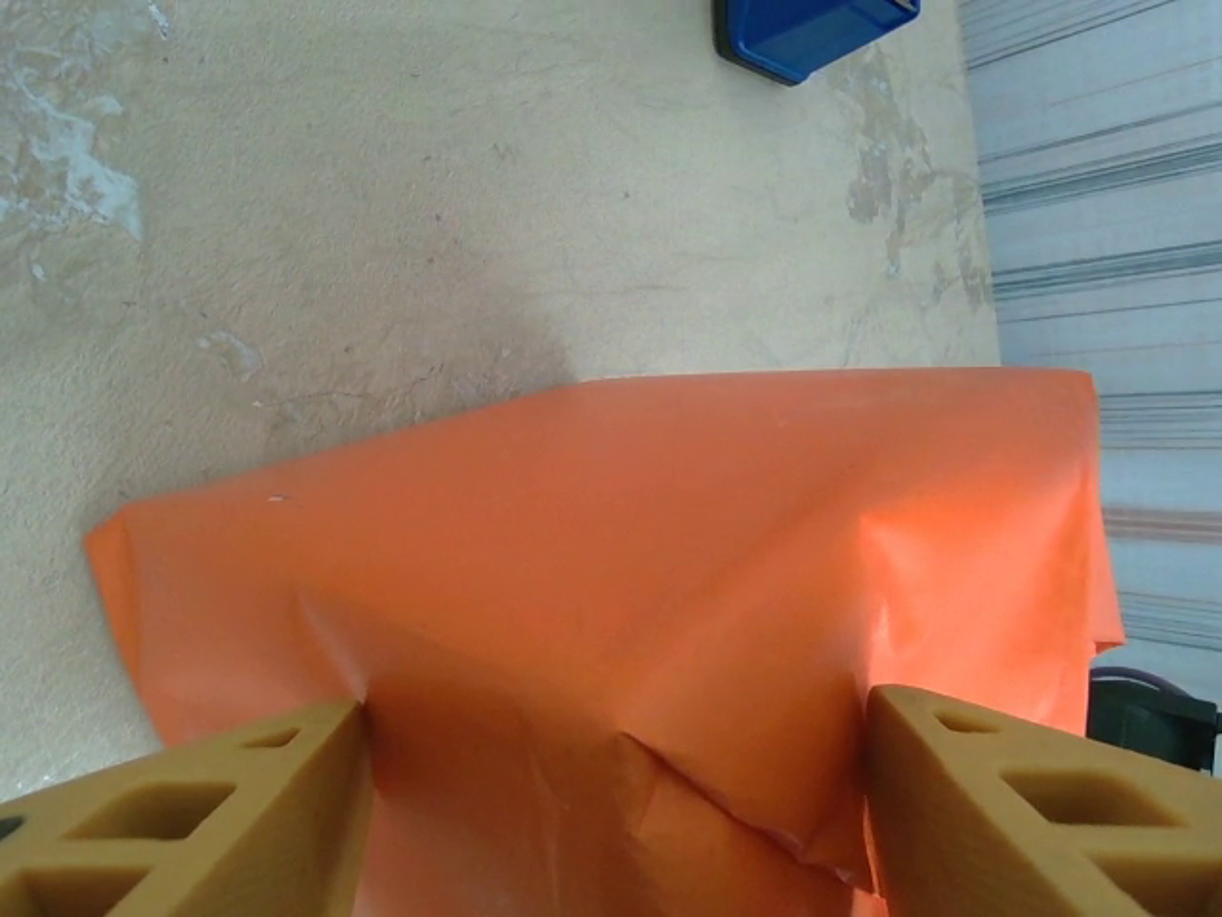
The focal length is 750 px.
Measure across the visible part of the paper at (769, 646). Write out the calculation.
True span ≈ 20.6 cm
Opposite edges: (126, 667), (1121, 635)
Apparent span = √((1121 − 126)² + (667 − 635)²) = 996 px
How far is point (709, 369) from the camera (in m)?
0.316
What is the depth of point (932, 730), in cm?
7.8
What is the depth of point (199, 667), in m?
0.128
